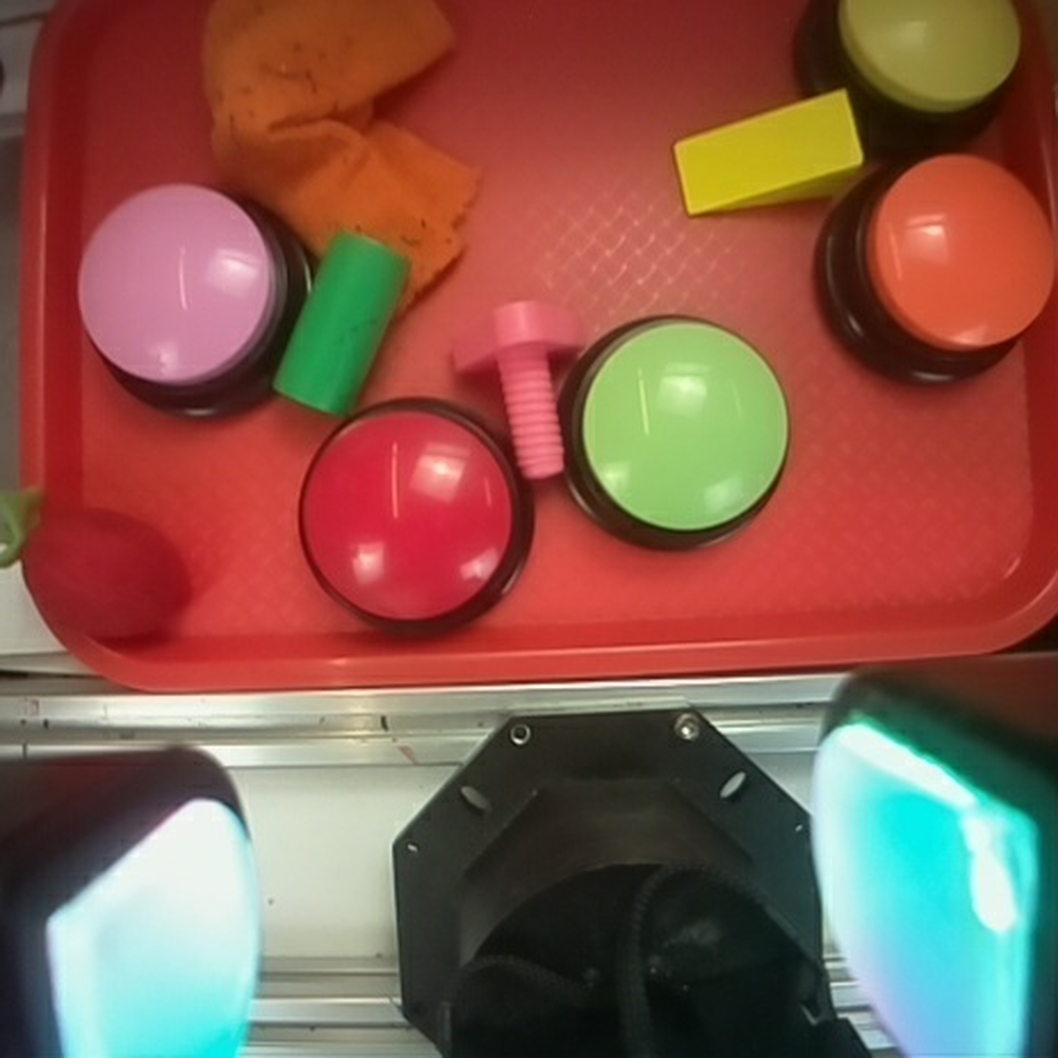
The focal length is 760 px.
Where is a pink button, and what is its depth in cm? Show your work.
Pixel: (178, 288)
Edges: (178, 185), (178, 384)
Apparent size = 384 - 185 = 199 px
Physical size ≈ 7.0 cm
Distance = focal length × physical size / apparent size = 760 × 7.0 / 199 = 26.7 cm
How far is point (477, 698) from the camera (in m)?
0.284
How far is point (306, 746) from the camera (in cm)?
28.4
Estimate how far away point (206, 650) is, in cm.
27.8
